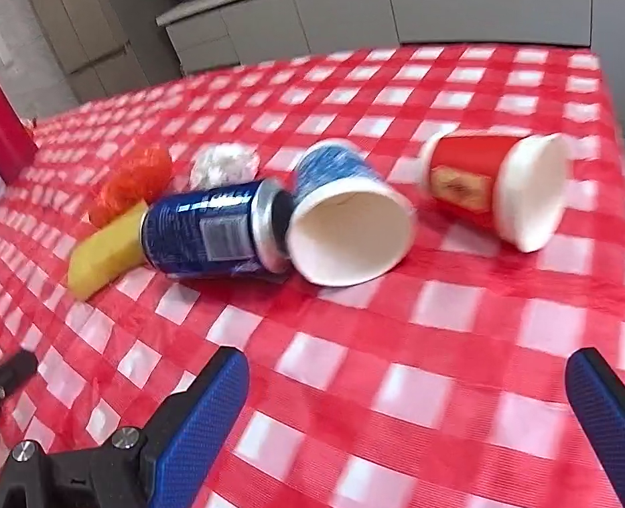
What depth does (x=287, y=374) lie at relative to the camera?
9.18 inches

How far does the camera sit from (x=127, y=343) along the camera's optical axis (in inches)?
11.65

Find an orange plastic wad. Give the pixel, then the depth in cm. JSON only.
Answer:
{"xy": [134, 177], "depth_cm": 37.3}

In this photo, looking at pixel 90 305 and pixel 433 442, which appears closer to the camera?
pixel 433 442

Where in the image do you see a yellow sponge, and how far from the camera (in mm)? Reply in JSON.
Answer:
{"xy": [107, 257], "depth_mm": 343}

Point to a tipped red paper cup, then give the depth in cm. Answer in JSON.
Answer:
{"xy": [496, 190], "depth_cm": 20.2}

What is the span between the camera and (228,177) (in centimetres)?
33.8

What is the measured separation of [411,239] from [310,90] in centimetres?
29.2

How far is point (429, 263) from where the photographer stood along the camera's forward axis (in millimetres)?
247

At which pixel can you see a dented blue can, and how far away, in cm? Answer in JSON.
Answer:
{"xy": [214, 230], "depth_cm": 25.5}

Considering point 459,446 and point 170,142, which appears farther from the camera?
point 170,142

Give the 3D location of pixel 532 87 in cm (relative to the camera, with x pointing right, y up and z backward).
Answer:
(20.8, 16.4, -33.5)

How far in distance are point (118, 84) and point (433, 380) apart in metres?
2.519

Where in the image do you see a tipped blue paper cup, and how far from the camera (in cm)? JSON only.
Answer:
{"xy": [348, 224], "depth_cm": 23.1}

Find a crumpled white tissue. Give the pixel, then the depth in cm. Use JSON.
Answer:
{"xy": [224, 167], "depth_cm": 33.4}

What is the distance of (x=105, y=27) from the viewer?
1.802 m

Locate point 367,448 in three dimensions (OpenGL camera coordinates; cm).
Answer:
(2.3, -9.7, -18.9)

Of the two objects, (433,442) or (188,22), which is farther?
(188,22)

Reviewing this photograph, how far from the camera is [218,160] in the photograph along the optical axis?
0.333 m

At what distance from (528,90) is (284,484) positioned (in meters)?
0.380

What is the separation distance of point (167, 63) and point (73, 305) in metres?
2.205

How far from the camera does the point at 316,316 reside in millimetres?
252

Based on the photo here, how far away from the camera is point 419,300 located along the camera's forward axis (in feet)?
0.763
